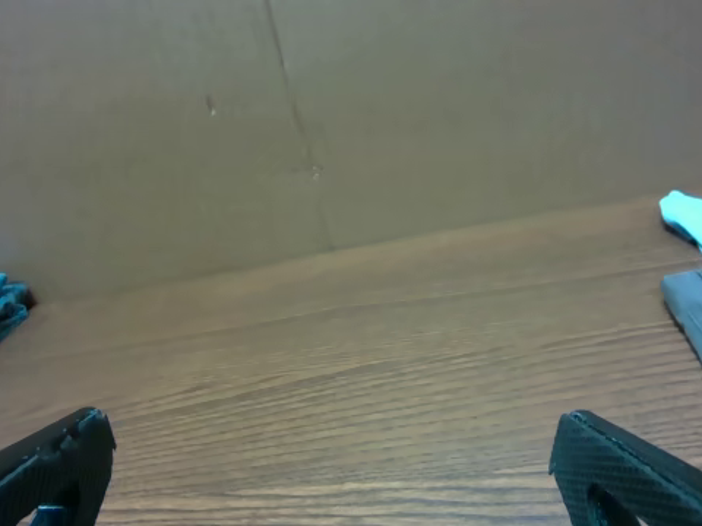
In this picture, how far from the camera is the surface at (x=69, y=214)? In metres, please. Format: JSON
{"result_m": 0.648}
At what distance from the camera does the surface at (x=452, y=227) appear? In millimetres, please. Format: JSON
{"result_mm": 625}
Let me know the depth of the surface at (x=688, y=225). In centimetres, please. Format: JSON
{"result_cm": 46.8}
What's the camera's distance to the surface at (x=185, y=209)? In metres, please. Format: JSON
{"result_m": 0.634}
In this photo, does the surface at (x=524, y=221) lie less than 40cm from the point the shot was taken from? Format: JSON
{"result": false}
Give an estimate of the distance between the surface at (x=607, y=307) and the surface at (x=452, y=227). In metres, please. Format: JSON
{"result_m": 0.246}
